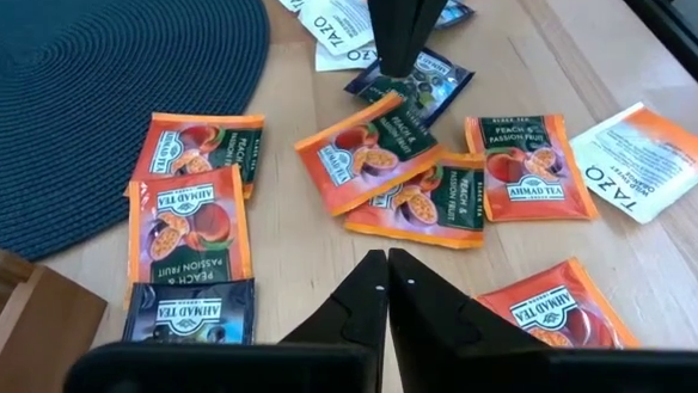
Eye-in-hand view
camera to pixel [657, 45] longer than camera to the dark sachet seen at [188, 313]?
Yes.

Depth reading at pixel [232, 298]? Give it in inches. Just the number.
8

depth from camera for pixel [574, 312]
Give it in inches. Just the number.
7

